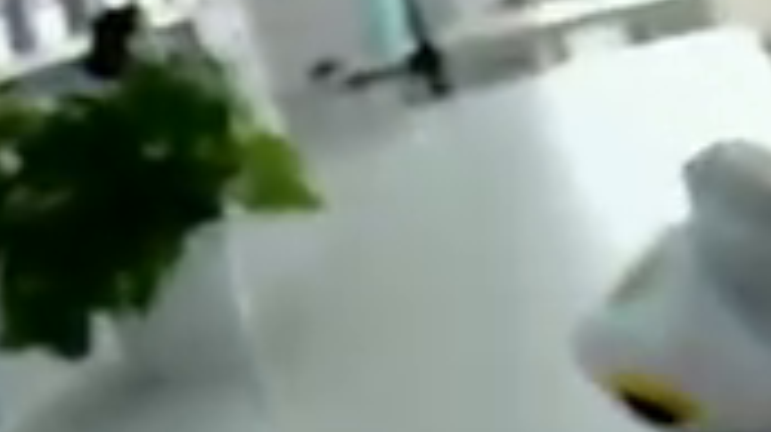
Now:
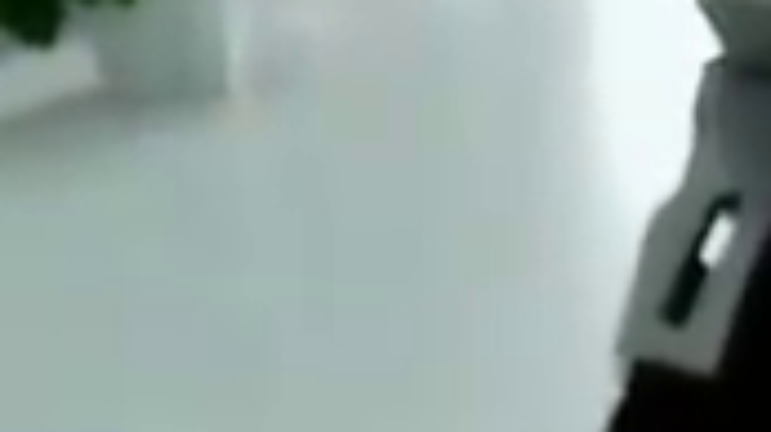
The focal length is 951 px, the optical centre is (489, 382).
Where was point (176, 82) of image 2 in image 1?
[197, 350]
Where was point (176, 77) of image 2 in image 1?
[196, 346]
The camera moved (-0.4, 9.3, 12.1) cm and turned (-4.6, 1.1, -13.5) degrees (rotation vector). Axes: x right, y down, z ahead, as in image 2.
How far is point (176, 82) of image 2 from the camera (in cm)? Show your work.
Match in image 1: (197, 350)
Lens distortion: too large to triangulate
Depth: about 71.9 cm
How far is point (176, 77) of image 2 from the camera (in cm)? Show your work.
Match in image 1: (196, 346)
Lens distortion: too large to triangulate
Depth: about 71.7 cm
